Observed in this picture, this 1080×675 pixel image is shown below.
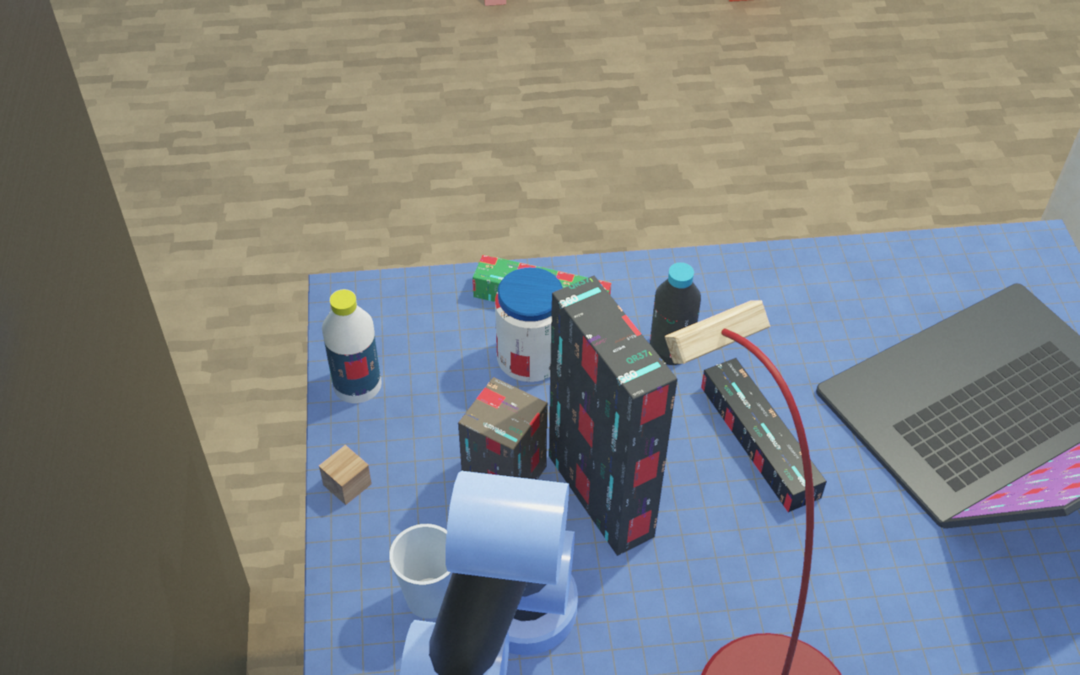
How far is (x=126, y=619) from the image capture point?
58.81 inches

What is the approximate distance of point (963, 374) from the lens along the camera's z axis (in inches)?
63.33

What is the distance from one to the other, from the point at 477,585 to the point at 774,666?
1.343 ft

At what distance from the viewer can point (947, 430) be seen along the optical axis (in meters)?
1.551

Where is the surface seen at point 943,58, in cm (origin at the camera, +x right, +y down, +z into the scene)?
(106.6, -73.6, 338.0)

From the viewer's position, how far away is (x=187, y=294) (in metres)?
2.830

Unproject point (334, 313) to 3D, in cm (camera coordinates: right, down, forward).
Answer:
(-23.9, -2.8, 148.7)

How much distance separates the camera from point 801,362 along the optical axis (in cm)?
163.5

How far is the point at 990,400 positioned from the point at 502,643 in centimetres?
73.8

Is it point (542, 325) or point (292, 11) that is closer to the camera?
point (542, 325)

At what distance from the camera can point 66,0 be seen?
3.520 meters

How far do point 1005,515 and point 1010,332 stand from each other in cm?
37.3

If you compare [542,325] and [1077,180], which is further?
[1077,180]

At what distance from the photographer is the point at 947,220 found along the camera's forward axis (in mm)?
2992

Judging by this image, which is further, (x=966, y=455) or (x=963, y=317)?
(x=963, y=317)

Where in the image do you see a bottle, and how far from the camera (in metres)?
[351, 349], 1.509 metres

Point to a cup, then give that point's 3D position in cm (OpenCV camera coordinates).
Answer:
(421, 564), at (-13.0, 25.0, 140.8)

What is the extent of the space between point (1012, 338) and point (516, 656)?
2.519 ft

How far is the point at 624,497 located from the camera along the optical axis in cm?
135.9
